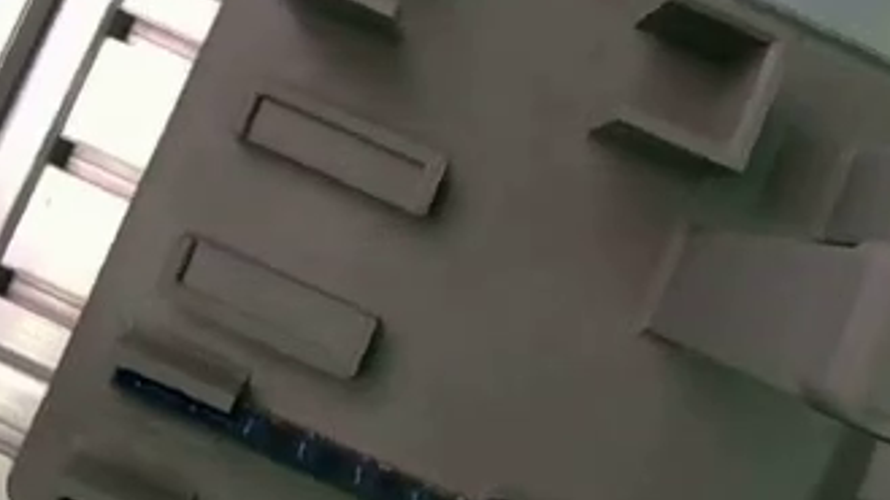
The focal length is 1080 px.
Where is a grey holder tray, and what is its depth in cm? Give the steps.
Position in the image: (458, 131)
Opposite edges: (153, 160), (832, 459)
Size in the image = √((832 − 153)² + (459 − 160)²) = 742 px
True size ≈ 20.6 cm
Distance = focal length × true size / size in the image = 1080 × 20.6 / 742 = 30.0 cm
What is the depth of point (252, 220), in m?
0.296
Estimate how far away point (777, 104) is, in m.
0.301
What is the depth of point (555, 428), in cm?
29.6
